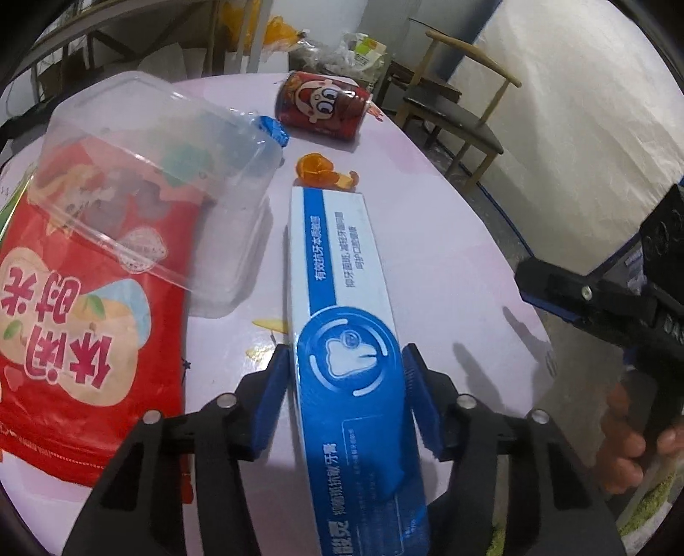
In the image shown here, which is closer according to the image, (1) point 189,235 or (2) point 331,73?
(1) point 189,235

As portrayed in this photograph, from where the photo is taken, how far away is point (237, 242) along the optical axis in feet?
0.501

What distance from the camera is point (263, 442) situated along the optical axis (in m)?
0.067

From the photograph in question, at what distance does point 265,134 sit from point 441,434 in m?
0.169

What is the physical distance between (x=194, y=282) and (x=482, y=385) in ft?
0.612

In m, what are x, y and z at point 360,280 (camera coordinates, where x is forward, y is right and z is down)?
(0.120, 0.009, -0.004)

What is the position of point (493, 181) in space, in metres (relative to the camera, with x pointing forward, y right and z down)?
(1.234, 0.867, -0.615)

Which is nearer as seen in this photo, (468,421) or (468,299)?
(468,421)

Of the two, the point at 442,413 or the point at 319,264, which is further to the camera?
the point at 319,264

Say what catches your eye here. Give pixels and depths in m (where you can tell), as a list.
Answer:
- long blue-and-white toothpaste box (342, 300): 0.113 m
- clear plastic tub (163, 171)
- red cartoon can (325, 105): 0.209 m
- red snack bag (86, 325)

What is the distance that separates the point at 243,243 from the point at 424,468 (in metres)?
0.172

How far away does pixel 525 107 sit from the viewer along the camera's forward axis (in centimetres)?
88.4

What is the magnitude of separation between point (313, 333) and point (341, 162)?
0.622ft

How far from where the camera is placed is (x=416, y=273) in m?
0.184

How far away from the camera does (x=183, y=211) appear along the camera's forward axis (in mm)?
123

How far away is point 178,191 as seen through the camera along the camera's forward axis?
0.119m

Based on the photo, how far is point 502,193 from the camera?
3.956ft

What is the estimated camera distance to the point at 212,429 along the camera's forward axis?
6.1cm
